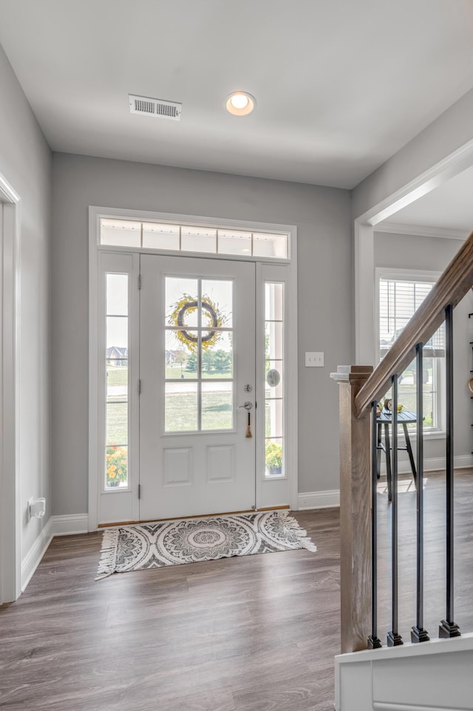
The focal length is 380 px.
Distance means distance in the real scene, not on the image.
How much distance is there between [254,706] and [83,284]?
8.46ft

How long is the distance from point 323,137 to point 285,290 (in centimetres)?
114

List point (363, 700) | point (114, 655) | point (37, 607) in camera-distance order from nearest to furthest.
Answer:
point (363, 700) < point (114, 655) < point (37, 607)

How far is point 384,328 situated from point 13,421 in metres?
3.75

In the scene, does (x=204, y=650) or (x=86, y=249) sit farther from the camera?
(x=86, y=249)

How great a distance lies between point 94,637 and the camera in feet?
5.60

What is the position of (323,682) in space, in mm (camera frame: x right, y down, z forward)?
(333, 1256, 1451)

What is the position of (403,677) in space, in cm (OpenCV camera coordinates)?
(48, 93, 109)

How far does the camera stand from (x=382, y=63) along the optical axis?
192cm

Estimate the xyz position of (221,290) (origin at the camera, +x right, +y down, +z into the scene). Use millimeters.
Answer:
(-122, -528, 3053)

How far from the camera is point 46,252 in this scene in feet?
8.57

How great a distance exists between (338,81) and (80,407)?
8.63 ft

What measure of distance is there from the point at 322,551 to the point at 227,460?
3.17 feet

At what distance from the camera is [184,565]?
2.32 metres

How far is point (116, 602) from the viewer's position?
1.96 meters

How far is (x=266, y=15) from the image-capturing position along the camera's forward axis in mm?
1659

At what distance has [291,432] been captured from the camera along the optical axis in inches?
124

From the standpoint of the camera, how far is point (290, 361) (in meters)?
3.17

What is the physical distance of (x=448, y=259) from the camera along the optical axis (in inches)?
174

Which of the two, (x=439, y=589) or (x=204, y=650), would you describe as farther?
(x=439, y=589)

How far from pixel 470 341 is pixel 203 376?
3548 millimetres

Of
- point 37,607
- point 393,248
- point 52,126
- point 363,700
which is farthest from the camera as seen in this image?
point 393,248
